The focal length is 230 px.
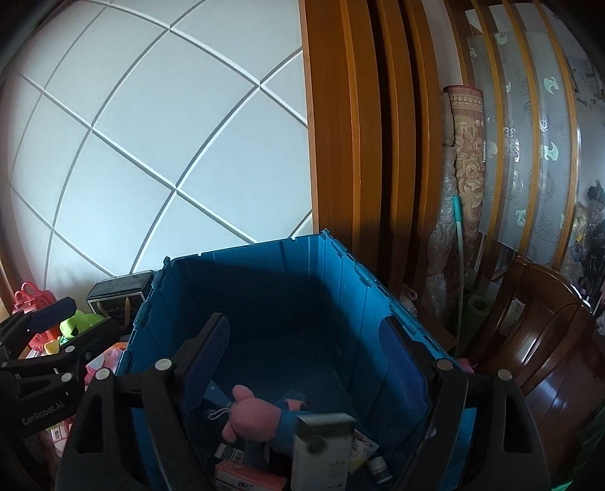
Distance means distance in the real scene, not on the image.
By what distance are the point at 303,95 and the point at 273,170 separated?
27.4cm

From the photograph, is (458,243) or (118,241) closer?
(118,241)

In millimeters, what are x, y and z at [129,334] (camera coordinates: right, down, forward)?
(-610, 278, 619)

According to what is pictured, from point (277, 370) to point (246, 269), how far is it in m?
0.27

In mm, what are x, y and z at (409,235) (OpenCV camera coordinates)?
(391, -72, 784)

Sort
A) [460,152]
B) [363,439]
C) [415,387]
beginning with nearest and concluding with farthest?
[415,387], [363,439], [460,152]

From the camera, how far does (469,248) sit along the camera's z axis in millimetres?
869

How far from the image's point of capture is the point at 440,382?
0.210ft

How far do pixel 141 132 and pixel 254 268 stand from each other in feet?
1.86

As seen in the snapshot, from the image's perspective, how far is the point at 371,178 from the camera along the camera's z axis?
2.121ft

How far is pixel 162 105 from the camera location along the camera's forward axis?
505mm

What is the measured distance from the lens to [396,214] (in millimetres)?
730

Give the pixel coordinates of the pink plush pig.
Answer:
(257, 416)

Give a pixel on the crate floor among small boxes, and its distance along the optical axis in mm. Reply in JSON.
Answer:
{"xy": [397, 434], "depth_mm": 262}

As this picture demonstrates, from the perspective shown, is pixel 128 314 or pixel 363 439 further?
pixel 128 314

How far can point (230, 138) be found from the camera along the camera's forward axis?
2.044 feet

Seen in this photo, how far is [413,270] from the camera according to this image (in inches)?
34.89

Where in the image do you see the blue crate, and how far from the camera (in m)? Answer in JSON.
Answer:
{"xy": [333, 302], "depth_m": 0.517}

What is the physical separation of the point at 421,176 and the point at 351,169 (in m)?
0.28

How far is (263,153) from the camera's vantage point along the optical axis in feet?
2.21
